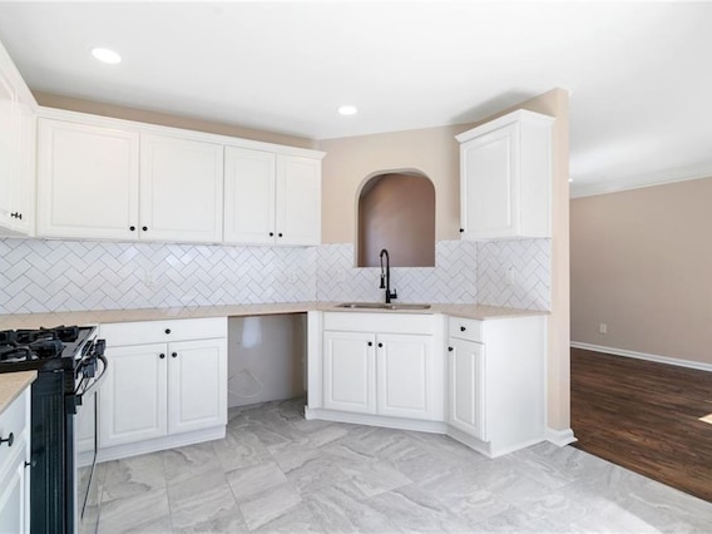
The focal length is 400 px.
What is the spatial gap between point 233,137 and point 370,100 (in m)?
1.20

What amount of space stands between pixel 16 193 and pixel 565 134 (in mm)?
3487

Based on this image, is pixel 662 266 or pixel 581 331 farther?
pixel 581 331

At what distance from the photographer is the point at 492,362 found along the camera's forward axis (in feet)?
8.64

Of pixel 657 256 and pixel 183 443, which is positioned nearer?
pixel 183 443

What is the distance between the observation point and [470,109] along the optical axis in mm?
3173

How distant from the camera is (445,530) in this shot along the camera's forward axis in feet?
6.11

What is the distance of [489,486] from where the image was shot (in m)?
2.25

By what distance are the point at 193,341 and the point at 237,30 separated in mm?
1904

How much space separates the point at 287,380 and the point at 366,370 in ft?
3.27

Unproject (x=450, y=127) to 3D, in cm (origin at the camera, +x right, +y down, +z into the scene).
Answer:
(81, -120, 348)

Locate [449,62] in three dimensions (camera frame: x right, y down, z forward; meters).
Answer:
(0.56, -1.24, 2.46)

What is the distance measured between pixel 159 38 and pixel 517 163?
2.30 meters

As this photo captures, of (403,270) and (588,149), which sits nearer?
(403,270)

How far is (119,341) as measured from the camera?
2.44 meters

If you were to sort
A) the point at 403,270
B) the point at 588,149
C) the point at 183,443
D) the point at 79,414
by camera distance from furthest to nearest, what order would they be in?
the point at 588,149 → the point at 403,270 → the point at 183,443 → the point at 79,414

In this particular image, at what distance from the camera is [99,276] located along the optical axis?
9.51 ft

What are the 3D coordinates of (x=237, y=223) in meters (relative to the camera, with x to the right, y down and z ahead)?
(-0.95, -0.34, 3.18)

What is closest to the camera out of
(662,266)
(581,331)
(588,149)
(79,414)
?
(79,414)

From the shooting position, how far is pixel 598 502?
2.11m

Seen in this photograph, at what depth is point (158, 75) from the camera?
2546 mm

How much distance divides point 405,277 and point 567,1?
2.24 metres

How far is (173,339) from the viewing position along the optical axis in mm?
2609
